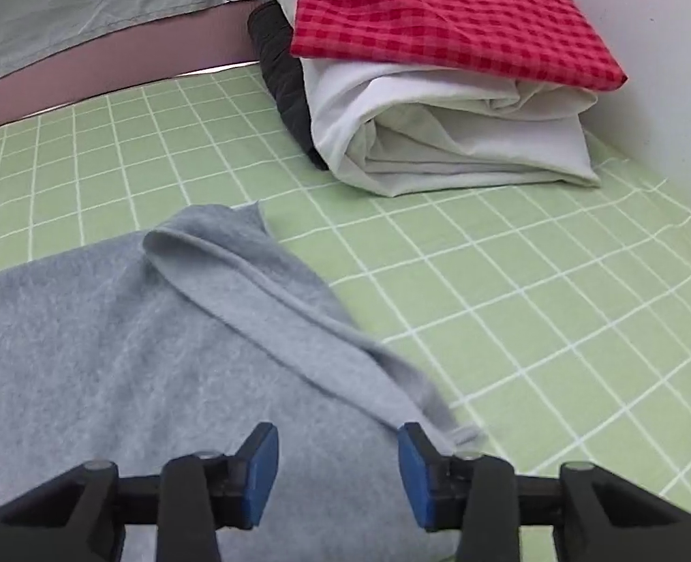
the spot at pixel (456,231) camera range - 0.32 metres.
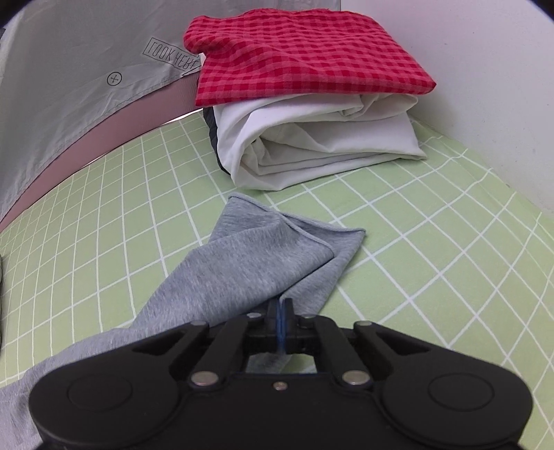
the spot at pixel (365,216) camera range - 0.22 metres.
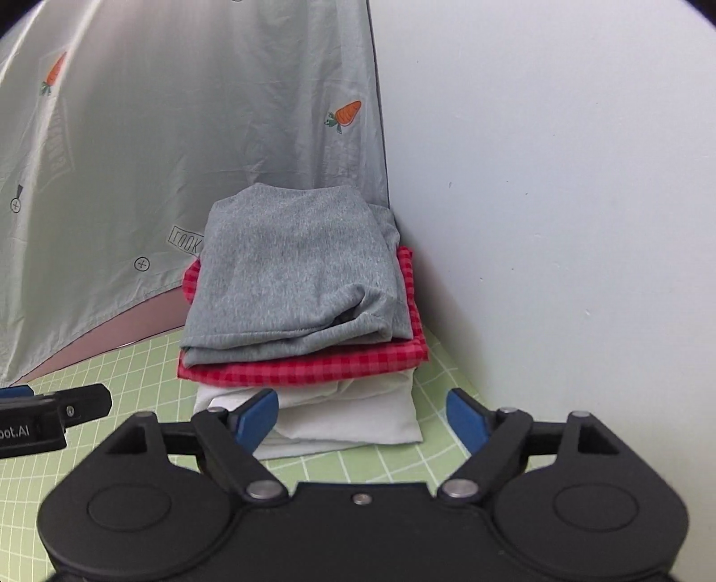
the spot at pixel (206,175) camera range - 0.43 metres.
